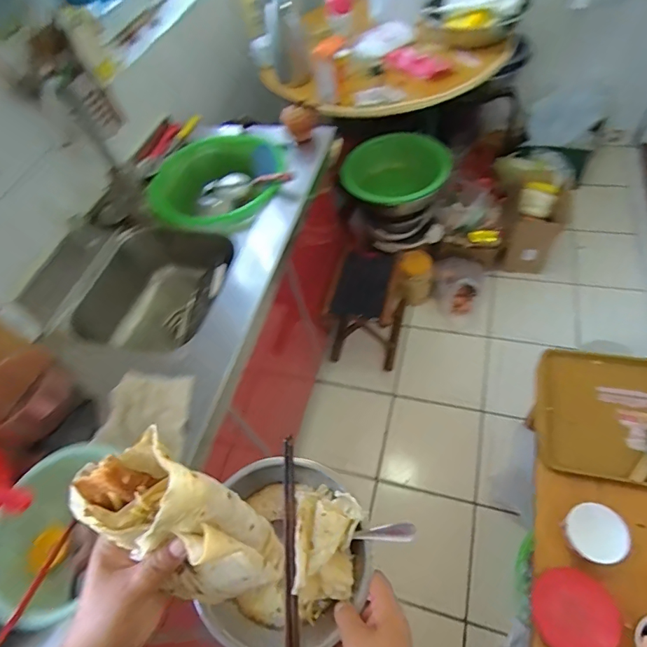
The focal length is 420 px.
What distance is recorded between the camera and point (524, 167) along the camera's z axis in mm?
1811

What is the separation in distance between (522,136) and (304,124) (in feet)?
4.693

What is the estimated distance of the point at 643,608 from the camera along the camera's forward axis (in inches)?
32.35

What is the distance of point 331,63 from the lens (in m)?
1.211

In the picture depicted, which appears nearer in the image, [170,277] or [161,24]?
[170,277]

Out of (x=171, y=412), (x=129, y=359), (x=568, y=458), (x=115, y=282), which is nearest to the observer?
(x=171, y=412)

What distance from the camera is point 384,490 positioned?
1411mm

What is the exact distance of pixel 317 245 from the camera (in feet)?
5.023

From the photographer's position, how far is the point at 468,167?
2188 millimetres

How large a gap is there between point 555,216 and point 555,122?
1.764 feet

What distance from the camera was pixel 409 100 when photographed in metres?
1.304

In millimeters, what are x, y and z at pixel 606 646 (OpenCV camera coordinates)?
(515, 587, 768)

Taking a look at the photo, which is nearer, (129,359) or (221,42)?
(129,359)

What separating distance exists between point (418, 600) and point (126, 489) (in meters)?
1.268

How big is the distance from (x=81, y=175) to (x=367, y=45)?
104.5cm

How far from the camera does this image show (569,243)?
1990 mm

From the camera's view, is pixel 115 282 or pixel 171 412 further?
pixel 115 282

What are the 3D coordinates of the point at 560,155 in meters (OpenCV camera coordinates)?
(1.103, -0.780, 1.967)

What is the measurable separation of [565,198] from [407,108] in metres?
0.772

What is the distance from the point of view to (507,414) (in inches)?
58.17

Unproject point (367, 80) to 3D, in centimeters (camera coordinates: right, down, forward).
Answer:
(14.7, -80.2, 139.7)

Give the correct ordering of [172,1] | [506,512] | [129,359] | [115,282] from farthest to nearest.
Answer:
[172,1]
[506,512]
[115,282]
[129,359]

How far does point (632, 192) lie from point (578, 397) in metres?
1.359
